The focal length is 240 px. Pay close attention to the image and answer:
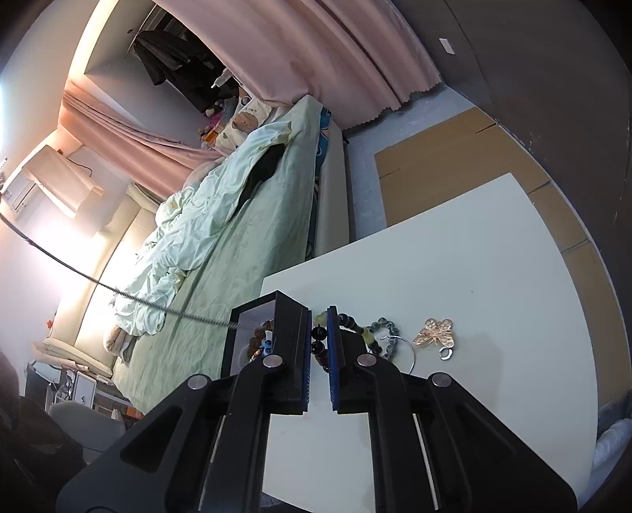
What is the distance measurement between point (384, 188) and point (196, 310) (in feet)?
3.058

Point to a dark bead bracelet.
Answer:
(318, 335)

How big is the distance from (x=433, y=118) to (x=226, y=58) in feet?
4.145

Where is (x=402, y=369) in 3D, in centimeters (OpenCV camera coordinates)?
(8.4, 11.4, 20.8)

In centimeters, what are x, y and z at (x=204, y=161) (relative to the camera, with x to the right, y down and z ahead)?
(-93.7, -76.4, 177.5)

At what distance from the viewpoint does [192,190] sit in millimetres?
1357

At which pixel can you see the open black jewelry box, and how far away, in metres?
[252, 315], 0.359 metres

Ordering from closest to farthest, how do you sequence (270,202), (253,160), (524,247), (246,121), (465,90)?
(524,247) → (270,202) → (253,160) → (465,90) → (246,121)

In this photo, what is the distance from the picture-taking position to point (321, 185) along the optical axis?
89.8 cm

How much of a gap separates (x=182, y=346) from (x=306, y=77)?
158.1 centimetres

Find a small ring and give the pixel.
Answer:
(446, 354)

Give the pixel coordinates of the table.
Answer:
(474, 257)

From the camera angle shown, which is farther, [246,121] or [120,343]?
[246,121]

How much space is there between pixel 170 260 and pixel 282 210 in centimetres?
56.6

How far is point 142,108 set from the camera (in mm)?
1530

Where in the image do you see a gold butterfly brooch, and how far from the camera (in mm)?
[434,334], 203 mm

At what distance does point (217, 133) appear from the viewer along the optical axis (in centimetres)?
171.8

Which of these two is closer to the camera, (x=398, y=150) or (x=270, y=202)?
(x=270, y=202)

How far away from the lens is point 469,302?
19.8cm

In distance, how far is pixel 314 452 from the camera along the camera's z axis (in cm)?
20.4

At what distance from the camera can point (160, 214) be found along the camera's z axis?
145.2 centimetres

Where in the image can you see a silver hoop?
[409, 349]

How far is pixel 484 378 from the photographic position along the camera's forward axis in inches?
5.91
